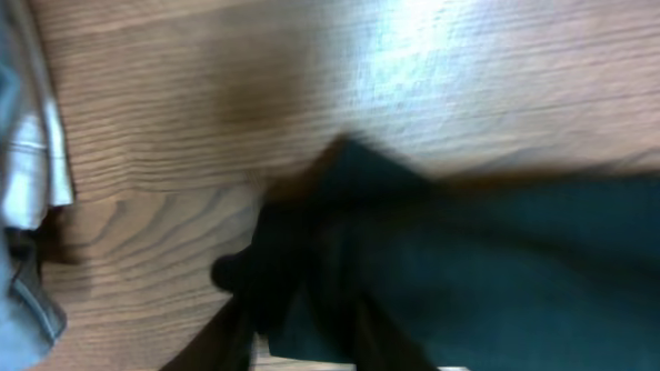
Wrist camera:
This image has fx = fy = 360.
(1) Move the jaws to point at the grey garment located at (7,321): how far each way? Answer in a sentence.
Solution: Go 13.6 cm to the left and 6.0 cm down.
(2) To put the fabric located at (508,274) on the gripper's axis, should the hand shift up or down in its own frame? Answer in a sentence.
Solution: For pointing at the fabric located at (508,274), the required vertical shift in gripper coordinates is down.
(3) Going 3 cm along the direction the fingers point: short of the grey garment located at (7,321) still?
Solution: yep
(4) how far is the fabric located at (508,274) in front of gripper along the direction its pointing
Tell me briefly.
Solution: 7.2 cm ahead.
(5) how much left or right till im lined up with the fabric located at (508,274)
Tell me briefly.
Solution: For the fabric located at (508,274): 10.5 cm to the right.
